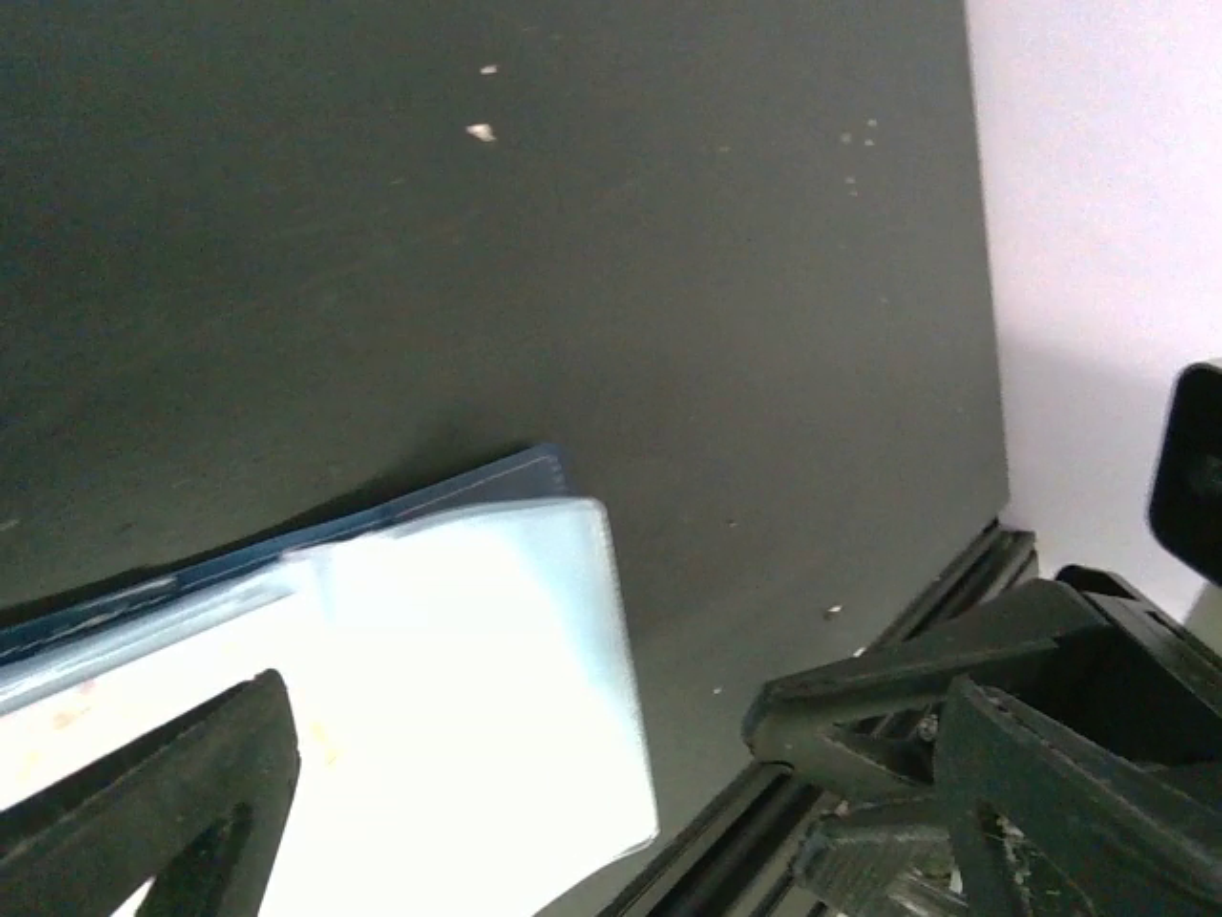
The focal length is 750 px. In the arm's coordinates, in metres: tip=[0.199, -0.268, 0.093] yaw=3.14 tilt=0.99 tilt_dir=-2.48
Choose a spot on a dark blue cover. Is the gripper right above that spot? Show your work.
Dark blue cover: pixel (527, 476)
Spot straight below the gripper: (323, 657)
Gap right in the picture ≈ 0.063 m
Gap up in the picture ≈ 0.040 m
Picture right, in the arm's axes = (cos(yaw), sin(yaw)) = (cos(3.14), sin(3.14)) = (-1.000, 0.002)
Picture up, in the arm's axes = (-sin(yaw), cos(yaw)) = (-0.002, -1.000)
Move = gap right × picture right + gap up × picture up = 0.063 × (-1.000, 0.002) + 0.040 × (-0.002, -1.000) = (-0.063, -0.040) m
Goal = tip + move = (0.199, -0.268) + (-0.063, -0.040) = (0.136, -0.308) m
Length of the move = √((-0.063)² + (-0.040)²) = 0.075 m
Lined up (within 0.02 m)? 0.075 ≥ 0.02, so no
